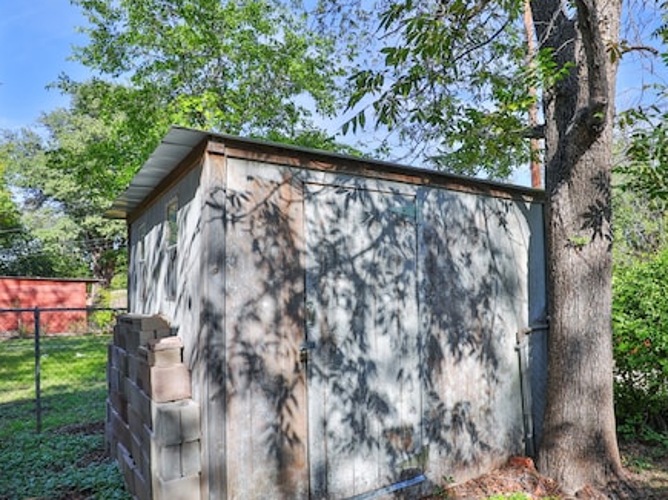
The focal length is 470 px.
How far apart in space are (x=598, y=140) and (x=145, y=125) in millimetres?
8515

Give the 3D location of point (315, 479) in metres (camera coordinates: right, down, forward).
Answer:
(-0.11, 1.44, 2.88)

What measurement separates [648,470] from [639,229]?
8.78m

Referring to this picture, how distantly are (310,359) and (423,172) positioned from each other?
164 cm

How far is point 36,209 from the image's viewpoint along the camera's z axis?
26968mm

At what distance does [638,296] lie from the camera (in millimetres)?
4248

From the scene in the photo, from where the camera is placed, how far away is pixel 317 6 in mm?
4259

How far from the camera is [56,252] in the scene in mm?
25498

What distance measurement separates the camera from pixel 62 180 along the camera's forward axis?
2463cm

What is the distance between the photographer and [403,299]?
3.39 meters

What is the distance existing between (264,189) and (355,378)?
4.51ft

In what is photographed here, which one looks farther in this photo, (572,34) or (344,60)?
(344,60)

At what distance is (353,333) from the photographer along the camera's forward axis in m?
3.14

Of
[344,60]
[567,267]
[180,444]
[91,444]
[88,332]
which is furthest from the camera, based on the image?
[88,332]

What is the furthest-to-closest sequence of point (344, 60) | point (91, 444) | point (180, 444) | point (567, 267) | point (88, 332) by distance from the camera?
point (88, 332) → point (344, 60) → point (91, 444) → point (567, 267) → point (180, 444)

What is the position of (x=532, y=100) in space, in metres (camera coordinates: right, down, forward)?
(1.59, -1.19, 3.62)

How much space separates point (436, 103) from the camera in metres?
4.25

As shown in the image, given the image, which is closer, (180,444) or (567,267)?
(180,444)

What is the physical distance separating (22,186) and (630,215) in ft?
92.5

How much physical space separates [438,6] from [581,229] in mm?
2062

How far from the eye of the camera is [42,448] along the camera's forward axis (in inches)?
194

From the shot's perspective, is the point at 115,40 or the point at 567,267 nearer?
the point at 567,267

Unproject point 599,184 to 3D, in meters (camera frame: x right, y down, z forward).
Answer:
(2.13, -0.52, 3.55)
